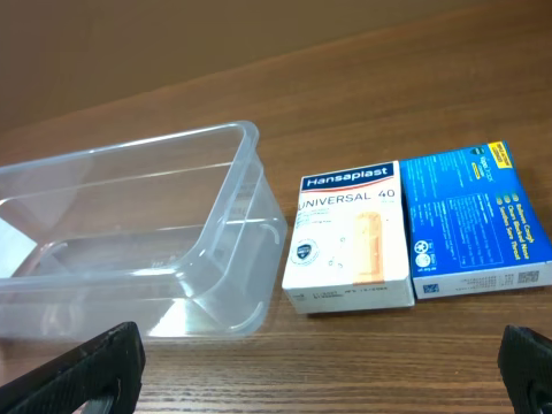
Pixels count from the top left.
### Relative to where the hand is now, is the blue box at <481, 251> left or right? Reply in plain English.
With respect to the fingers, the blue box is located on the right.

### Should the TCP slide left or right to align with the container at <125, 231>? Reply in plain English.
For alignment with the container at <125, 231>, the direction of travel is left.

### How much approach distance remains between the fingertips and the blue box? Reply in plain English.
Depth-wise, along the approach, the blue box lies in front of the fingers by 11.8 cm.

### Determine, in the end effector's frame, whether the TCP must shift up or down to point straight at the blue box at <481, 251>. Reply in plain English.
In the end effector's frame, the vertical direction toward the blue box at <481, 251> is down.

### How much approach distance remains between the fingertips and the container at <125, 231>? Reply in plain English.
The gripper's remaining advance to be level with the container at <125, 231> is 26.4 cm.

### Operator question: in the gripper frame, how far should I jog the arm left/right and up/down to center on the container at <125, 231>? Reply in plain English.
To center the container at <125, 231> on the tool axis, the gripper moves 21.4 cm to the left and 11.2 cm down.

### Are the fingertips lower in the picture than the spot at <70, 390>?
No.

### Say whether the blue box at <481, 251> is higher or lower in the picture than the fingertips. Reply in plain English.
In the picture, the blue box at <481, 251> appears higher than the fingertips.

